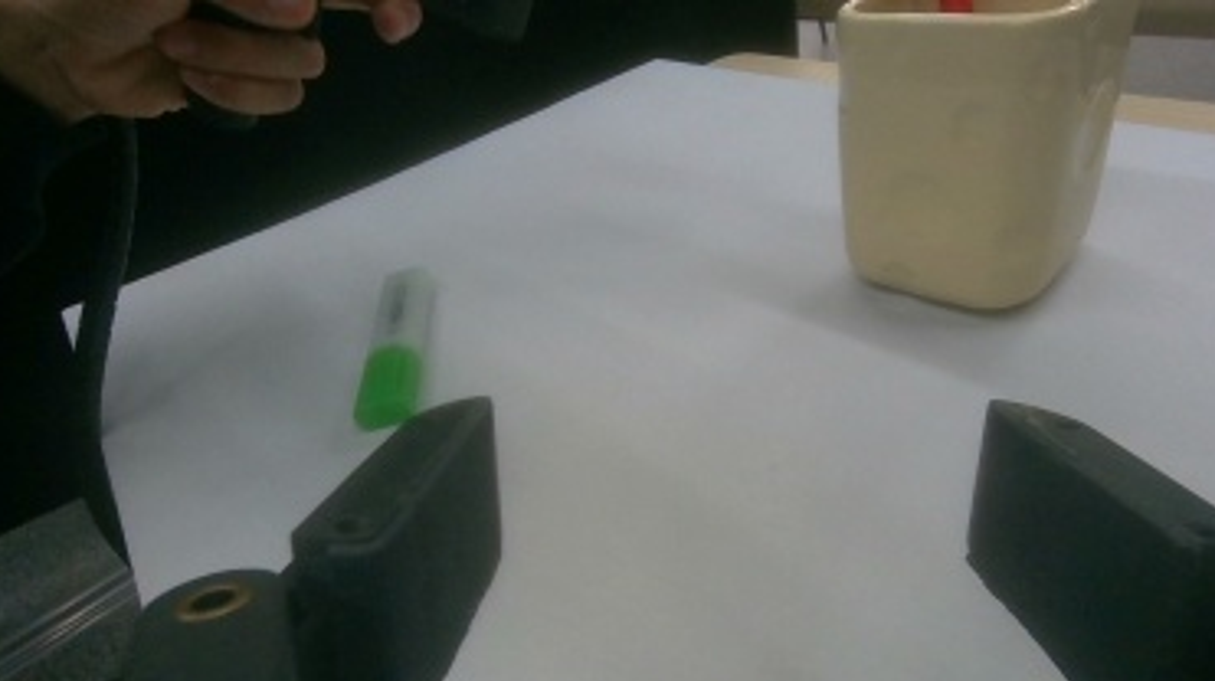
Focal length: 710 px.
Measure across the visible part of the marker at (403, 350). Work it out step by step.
Actual size ≈ 2.7 cm
Edge pixels: (370, 344), (425, 355)
Size in the image = √((425 − 370)² + (355 − 344)²) = 56 px
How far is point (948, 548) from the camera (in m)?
0.205
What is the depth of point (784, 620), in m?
0.197
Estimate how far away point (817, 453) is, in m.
0.243
